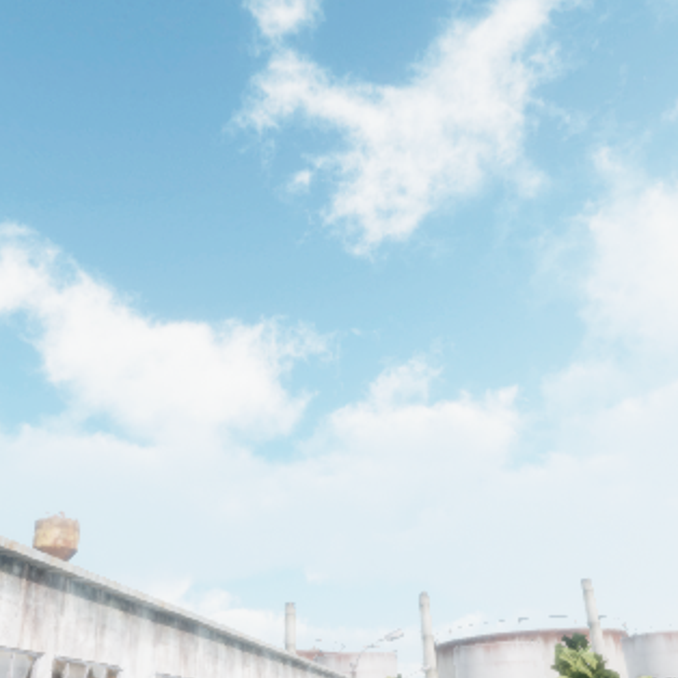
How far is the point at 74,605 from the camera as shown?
16.7 metres

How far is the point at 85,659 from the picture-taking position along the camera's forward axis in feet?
54.7

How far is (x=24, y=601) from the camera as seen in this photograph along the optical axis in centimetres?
1482

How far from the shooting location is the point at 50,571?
15896 millimetres

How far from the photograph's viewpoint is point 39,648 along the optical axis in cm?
1498

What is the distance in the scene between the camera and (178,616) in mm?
22176

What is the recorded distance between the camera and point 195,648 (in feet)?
77.1
